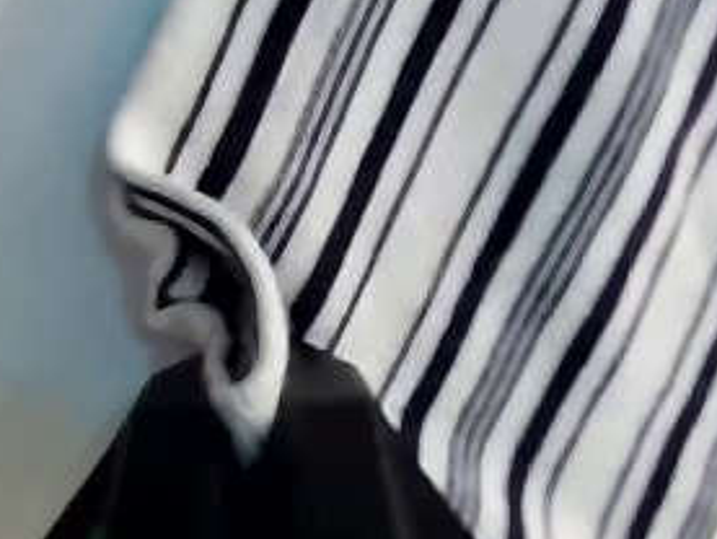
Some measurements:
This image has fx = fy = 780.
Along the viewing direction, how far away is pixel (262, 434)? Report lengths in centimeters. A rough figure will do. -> 8 cm
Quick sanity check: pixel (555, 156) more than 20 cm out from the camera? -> No
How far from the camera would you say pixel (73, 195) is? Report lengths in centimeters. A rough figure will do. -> 9 cm
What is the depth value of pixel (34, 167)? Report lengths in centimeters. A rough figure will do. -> 9 cm
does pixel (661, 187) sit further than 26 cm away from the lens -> No
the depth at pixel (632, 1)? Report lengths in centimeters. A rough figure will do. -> 11 cm
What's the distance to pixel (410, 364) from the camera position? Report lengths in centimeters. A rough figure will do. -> 10 cm
